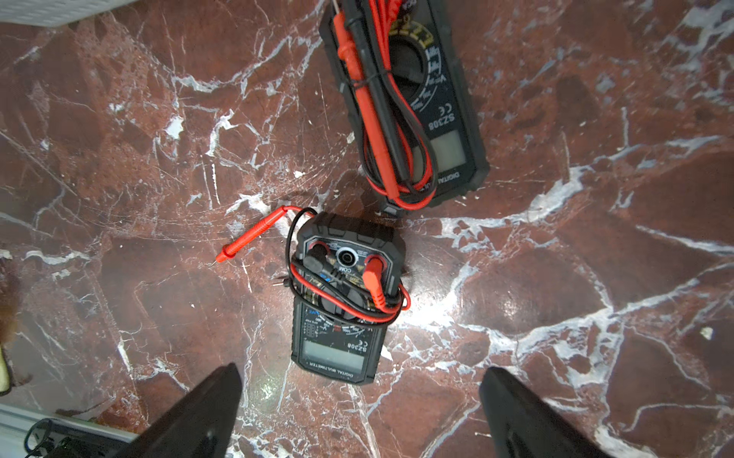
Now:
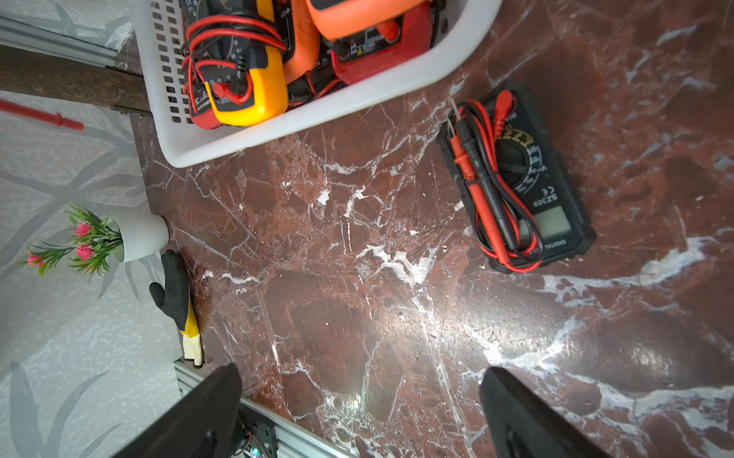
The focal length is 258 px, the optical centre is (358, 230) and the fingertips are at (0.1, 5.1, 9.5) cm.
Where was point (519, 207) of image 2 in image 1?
[412, 123]
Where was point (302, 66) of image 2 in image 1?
out of view
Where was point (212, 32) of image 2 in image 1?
out of view
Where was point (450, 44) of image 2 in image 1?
out of view
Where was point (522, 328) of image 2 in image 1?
[418, 282]
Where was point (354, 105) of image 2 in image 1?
out of view
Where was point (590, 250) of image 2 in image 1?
[486, 186]
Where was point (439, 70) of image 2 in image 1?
out of view
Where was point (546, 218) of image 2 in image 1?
[442, 145]
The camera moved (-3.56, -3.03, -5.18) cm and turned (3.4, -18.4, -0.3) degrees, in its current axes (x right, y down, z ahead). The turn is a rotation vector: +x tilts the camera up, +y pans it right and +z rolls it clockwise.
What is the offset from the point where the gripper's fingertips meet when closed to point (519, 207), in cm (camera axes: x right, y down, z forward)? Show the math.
Match in image 1: (412, 123)
Lens distortion: small
Corrected for the turn = (412, 123) rotated by (-3.4, 18.4, 0.3) degrees = (506, 129)
Disparity in y = 129 - 207 = -78 px
Pixels from centre = 129 - 230 = -101 px
Depth = (focal length * move down - pixels from centre * move ahead) / disparity = (258 * (-3.03) - (-101) * (-5.18)) / (-78) = (-781.74 - 523.18) / (-78) = -1304.92 / (-78) = 16.7 cm
Right of the camera = (x - centre x) * depth / focal length = (519 - 358) * 16.7 / 258 = 10.4 cm
Down from the camera = (y - centre y) * depth / focal length = (207 - 230) * 16.7 / 258 = -1.5 cm
Offset = (right, down, depth) - fingertips = (10.4, -1.5, 16.7) - (0.1, 5.1, 9.5) = (10.3, -6.6, 7.2) cm
If I closed now, would that point be between the fingertips? no
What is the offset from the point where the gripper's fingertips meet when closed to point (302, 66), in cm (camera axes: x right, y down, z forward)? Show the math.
Match in image 1: out of view, so can't triangulate
Estimated depth ~ 20.7 cm
Right of the camera ~ -4.5 cm
Down from the camera ~ -12.3 cm
Offset = (right, down, depth) - fingertips = (-4.5, -12.3, 20.7) - (0.1, 5.1, 9.5) = (-4.6, -17.4, 11.2) cm
If I closed now, would that point be between the fingertips? no
